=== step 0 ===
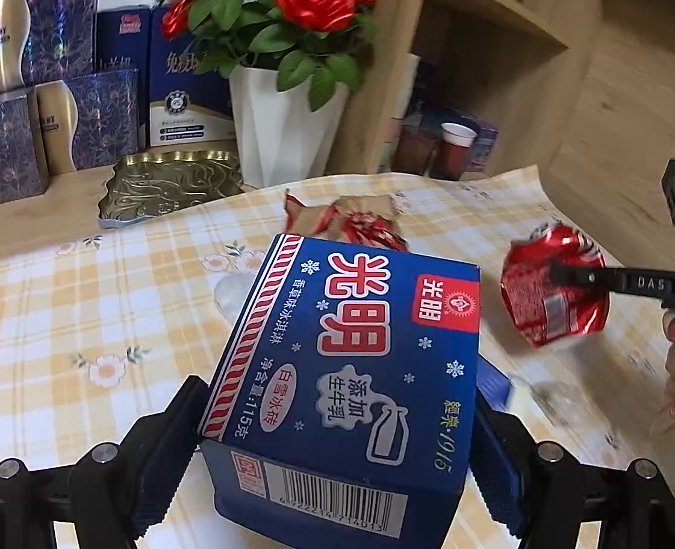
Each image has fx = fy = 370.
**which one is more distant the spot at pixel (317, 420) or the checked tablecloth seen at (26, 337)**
checked tablecloth seen at (26, 337)

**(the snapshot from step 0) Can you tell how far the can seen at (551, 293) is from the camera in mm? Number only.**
277

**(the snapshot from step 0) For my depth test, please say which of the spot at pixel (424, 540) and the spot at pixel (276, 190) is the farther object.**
spot at pixel (276, 190)

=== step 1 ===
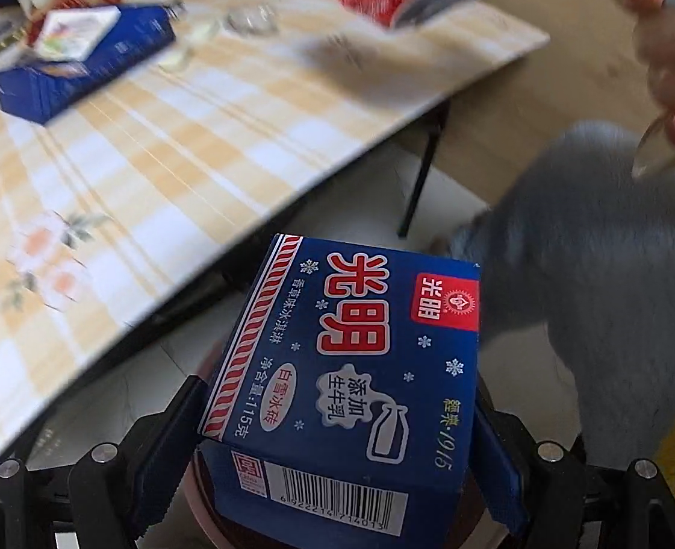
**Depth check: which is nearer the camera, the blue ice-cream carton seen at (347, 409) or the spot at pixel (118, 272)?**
blue ice-cream carton seen at (347, 409)

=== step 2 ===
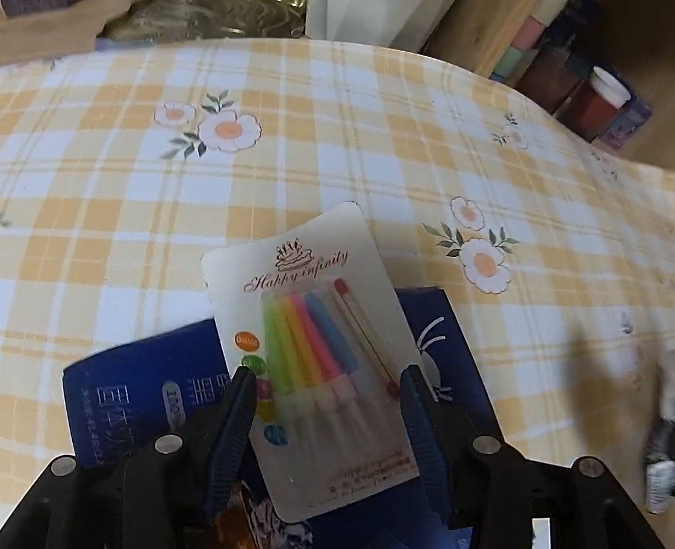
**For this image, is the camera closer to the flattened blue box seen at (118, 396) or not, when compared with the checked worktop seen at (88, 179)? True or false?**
true

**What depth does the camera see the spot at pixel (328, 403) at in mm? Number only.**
121

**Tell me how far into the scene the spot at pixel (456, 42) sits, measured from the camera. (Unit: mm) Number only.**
317

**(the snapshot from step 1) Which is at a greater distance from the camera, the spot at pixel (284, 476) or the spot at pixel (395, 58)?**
spot at pixel (395, 58)

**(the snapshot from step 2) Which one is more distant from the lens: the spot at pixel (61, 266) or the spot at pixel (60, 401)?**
spot at pixel (61, 266)

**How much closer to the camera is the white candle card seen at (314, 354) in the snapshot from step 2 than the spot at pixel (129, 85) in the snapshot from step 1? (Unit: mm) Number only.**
104

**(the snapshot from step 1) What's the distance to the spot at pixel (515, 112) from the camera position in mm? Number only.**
696

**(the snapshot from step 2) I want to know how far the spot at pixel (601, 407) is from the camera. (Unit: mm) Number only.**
195

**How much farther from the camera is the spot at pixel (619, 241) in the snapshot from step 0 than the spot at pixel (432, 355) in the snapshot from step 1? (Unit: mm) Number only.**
546

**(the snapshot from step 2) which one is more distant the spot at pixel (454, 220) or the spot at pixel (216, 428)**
spot at pixel (454, 220)

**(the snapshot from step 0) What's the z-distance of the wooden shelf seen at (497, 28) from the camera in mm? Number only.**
653

